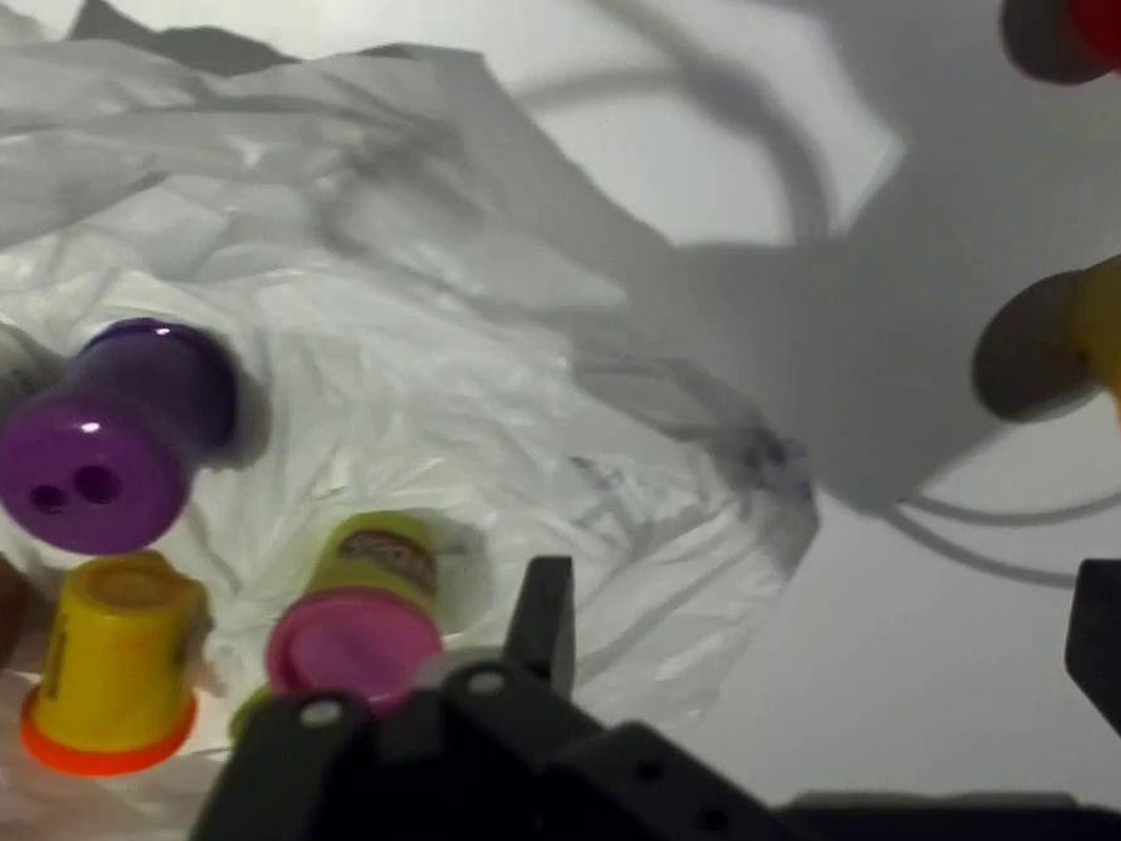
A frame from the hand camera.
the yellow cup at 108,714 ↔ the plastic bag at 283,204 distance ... 7.1 in.
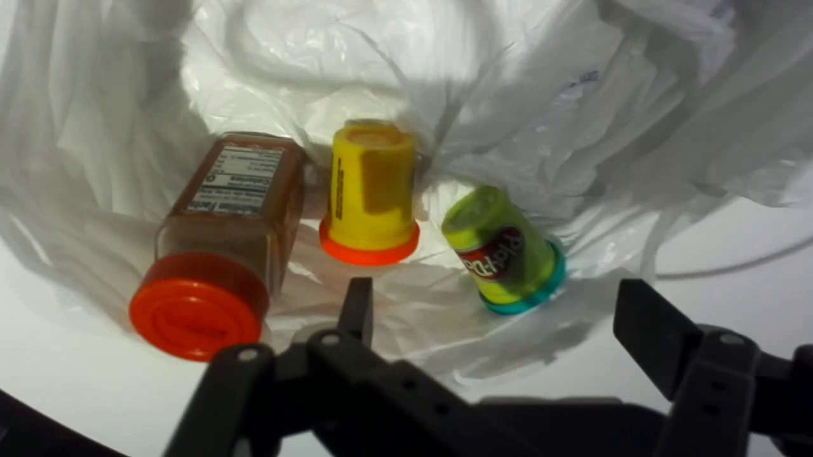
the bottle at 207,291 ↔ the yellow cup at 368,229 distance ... 3.2 in.
